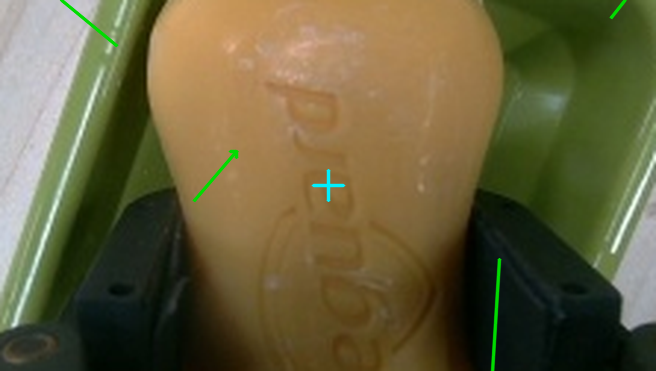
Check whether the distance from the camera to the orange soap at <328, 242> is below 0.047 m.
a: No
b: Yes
a
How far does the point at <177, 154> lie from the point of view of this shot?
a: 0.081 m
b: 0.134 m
a
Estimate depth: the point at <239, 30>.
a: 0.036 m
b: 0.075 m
b
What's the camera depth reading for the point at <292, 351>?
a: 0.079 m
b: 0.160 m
a
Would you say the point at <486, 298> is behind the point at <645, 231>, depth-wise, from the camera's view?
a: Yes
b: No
b
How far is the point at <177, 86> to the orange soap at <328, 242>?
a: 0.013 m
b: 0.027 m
b
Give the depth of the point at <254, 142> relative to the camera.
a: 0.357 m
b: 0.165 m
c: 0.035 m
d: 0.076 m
d
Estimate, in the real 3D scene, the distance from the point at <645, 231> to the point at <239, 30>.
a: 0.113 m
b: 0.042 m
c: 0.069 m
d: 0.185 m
a
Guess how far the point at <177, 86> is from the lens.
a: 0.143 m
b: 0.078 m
b
